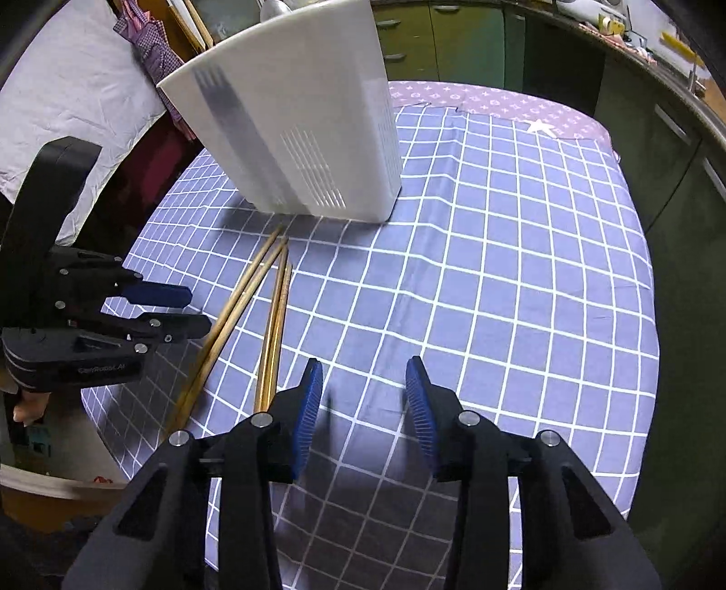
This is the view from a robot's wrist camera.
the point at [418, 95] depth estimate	28.5 centimeters.
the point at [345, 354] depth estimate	17.0 centimeters.
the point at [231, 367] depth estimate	18.5 centimeters.
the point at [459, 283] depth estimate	17.1 centimeters.
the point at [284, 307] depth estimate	19.4 centimeters.
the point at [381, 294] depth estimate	18.1 centimeters.
